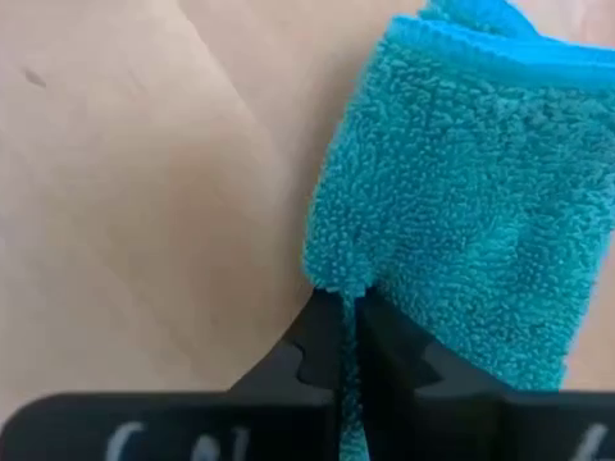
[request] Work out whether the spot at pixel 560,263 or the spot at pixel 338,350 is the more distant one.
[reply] the spot at pixel 560,263
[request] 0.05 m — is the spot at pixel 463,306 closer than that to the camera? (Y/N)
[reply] N
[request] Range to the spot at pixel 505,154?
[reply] 0.097 m
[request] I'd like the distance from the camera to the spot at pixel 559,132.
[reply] 0.096 m
